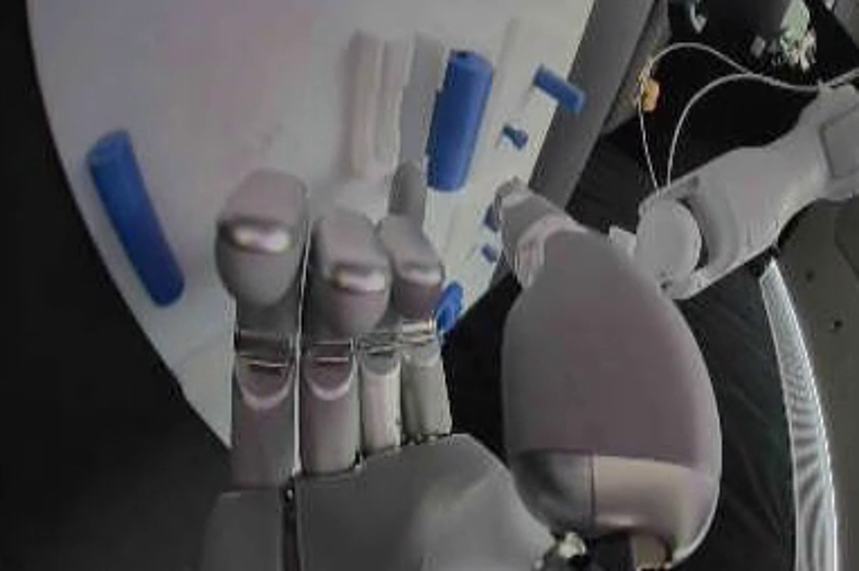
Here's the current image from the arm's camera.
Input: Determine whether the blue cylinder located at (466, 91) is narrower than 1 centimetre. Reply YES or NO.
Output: NO.
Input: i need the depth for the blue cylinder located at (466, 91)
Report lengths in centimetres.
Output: 13.1
